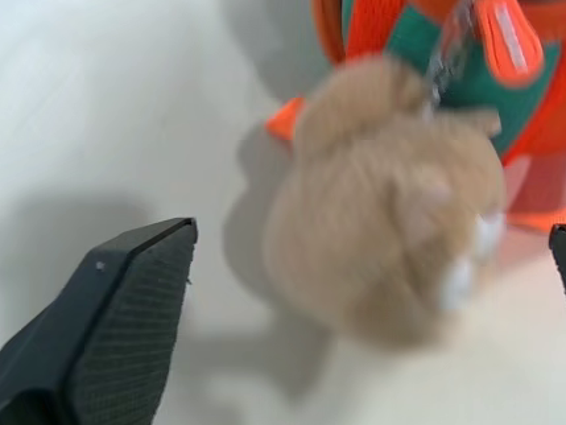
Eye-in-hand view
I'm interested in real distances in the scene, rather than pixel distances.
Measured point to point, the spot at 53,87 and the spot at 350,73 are 5 inches apart.
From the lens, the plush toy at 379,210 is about 4 inches away.
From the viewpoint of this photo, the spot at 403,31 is 5 inches away.
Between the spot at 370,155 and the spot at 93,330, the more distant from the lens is the spot at 370,155.
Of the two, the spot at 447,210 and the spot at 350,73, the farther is the spot at 350,73.
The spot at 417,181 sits 4 inches from the camera.
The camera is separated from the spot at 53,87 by 8 inches.
